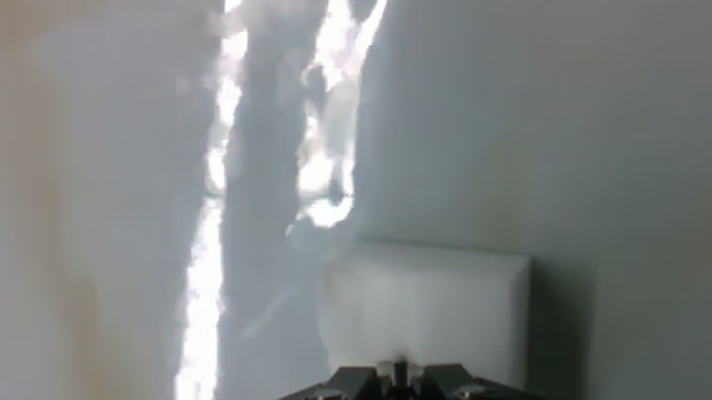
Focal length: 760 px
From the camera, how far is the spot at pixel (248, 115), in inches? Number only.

11.2

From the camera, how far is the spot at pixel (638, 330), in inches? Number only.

9.4

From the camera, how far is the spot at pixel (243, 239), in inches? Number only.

11.5

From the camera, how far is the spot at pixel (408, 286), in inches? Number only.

9.5

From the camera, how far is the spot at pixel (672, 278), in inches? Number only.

9.1

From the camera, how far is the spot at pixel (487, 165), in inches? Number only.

9.8

